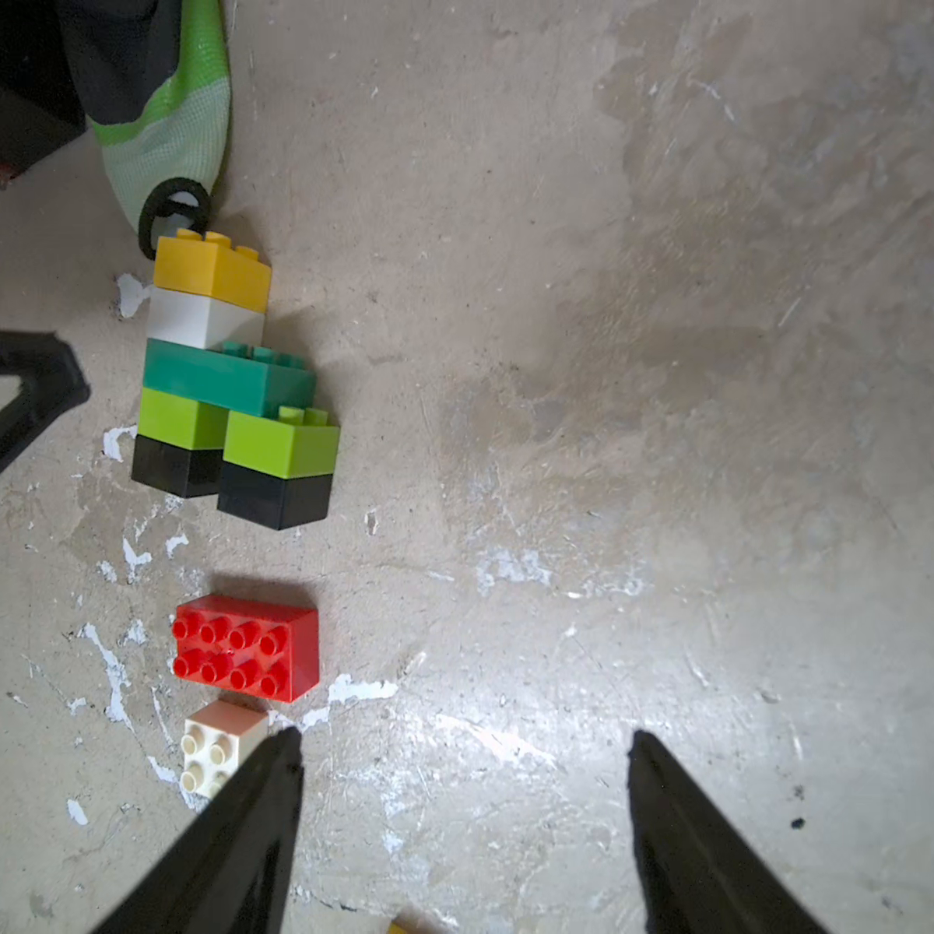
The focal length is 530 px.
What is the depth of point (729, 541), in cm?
17.4
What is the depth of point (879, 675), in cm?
16.1
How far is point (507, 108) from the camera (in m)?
0.194
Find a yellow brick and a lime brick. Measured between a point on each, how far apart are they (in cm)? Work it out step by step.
Yellow brick: at (201, 267), depth ≈ 20.9 cm
Lime brick: at (289, 445), depth ≈ 19.9 cm
Offset across the image ≈ 7.6 cm
Depth offset = 20.9 - 19.9 = 1.0 cm
Straight-line distance = √(offset across the image² + depth offset²) = √(7.6² + 1.0²) = 7.7 cm
